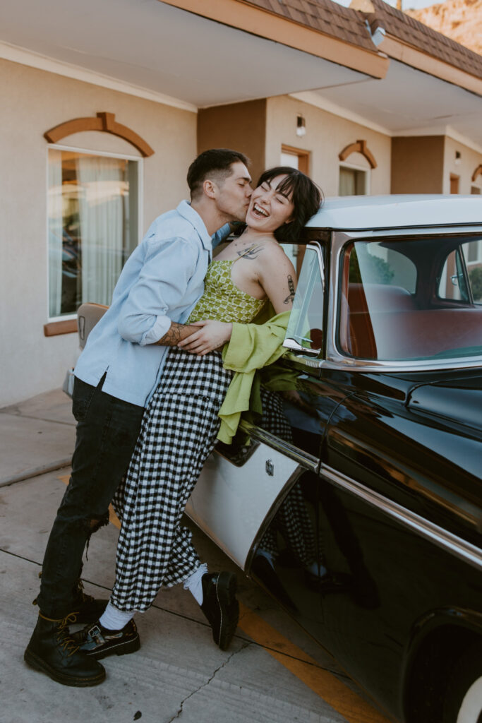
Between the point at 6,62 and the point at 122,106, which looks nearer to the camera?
the point at 6,62

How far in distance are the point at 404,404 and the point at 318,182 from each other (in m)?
7.87

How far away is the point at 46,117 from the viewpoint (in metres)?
6.47

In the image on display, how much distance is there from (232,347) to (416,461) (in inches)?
36.3

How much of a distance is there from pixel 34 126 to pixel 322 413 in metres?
5.29

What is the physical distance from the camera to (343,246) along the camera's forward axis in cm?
247

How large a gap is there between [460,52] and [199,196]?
7.29 meters

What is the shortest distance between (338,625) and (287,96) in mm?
7272

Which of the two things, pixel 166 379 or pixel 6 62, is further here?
pixel 6 62

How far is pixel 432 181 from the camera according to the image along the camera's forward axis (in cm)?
1148

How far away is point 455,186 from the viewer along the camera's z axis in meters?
12.8

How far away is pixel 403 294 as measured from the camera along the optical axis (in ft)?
8.94

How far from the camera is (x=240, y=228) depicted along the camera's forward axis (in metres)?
3.28

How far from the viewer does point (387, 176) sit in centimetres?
1155

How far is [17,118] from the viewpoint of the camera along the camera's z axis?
620cm

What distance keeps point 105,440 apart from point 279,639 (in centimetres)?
115

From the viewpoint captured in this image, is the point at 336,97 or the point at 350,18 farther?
the point at 336,97

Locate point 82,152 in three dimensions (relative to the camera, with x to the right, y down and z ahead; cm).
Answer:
(-168, -222, 712)

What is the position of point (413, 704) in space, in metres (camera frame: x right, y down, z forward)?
(0.48, 0.96, 1.87)

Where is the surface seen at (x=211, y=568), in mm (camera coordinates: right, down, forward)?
(-148, 1034, 3348)

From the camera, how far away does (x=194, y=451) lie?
2576 millimetres

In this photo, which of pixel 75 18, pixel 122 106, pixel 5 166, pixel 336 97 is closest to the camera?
pixel 75 18

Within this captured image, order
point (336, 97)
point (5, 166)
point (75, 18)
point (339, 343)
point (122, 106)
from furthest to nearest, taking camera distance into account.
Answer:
point (336, 97), point (122, 106), point (5, 166), point (75, 18), point (339, 343)
